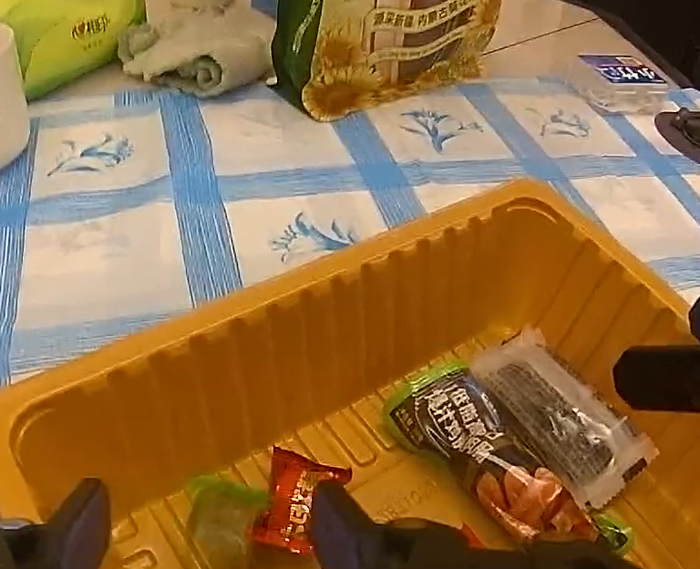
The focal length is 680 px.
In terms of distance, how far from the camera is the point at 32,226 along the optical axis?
35.9 centimetres

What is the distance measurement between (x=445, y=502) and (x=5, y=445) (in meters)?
0.170

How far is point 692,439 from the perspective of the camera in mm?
271

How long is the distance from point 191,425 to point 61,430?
5.2 cm

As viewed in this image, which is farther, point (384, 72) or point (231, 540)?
point (384, 72)

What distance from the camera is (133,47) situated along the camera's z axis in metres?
0.497

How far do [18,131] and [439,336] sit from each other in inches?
11.42

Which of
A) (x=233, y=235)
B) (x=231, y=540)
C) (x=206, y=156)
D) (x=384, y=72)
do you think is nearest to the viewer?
(x=231, y=540)

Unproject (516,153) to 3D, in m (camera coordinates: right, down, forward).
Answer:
(0.120, -0.092, 0.469)

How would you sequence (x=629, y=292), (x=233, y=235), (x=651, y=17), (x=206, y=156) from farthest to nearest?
(x=651, y=17), (x=206, y=156), (x=233, y=235), (x=629, y=292)

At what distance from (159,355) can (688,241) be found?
36.3cm

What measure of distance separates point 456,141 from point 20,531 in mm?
424

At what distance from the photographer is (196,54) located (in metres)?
0.455

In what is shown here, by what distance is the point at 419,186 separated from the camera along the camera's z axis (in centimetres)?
42.4

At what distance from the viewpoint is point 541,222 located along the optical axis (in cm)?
31.4

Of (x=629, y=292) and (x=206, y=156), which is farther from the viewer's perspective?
(x=206, y=156)

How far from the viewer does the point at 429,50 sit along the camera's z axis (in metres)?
0.490

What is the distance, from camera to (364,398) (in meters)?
0.298

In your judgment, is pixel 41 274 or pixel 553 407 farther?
pixel 41 274

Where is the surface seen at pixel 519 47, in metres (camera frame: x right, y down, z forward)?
(0.169, -0.224, 0.613)

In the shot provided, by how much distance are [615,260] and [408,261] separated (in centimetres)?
9.7

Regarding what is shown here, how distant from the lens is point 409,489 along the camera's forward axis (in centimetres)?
26.8

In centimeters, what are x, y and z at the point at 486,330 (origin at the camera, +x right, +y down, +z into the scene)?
(6.8, 2.2, 33.5)
